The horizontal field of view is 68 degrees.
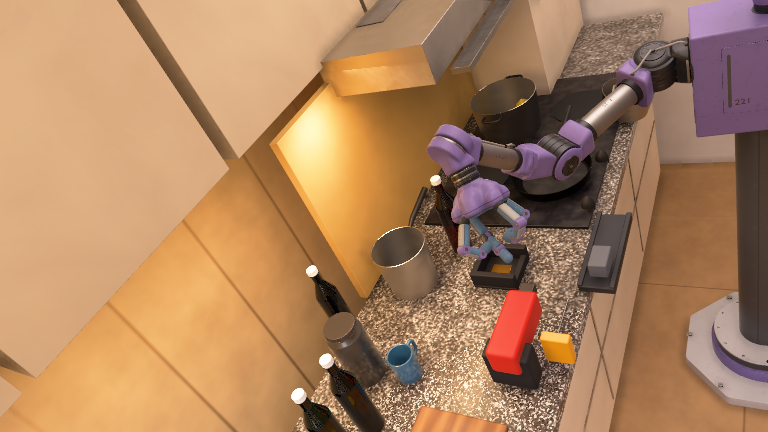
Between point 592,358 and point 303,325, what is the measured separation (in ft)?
3.29

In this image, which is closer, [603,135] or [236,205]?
[236,205]

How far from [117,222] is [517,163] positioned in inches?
35.46

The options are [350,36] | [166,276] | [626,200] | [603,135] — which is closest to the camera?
[166,276]

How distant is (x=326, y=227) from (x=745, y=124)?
1171mm

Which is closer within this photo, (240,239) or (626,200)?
(240,239)

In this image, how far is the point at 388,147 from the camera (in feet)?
6.47

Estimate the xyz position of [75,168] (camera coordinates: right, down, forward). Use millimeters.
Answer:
(-582, -90, 1082)

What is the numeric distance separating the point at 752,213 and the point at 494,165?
942mm

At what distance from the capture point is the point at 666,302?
2520 millimetres

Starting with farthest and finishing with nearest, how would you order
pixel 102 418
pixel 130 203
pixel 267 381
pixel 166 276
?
pixel 267 381, pixel 166 276, pixel 102 418, pixel 130 203

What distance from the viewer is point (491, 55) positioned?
241.0 cm

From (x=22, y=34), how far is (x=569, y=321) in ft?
4.57

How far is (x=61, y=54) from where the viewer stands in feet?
3.47

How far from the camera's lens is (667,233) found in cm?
280.5

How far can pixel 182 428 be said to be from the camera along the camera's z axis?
162.2 centimetres

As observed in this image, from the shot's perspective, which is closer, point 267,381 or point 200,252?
point 200,252

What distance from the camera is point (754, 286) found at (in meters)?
1.92

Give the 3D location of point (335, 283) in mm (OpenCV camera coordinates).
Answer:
(-185, 258, 2189)

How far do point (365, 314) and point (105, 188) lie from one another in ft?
3.13

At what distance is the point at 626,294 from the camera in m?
2.41

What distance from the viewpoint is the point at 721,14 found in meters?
1.44

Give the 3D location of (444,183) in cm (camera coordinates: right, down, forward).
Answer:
(23.7, -12.7, 224.4)
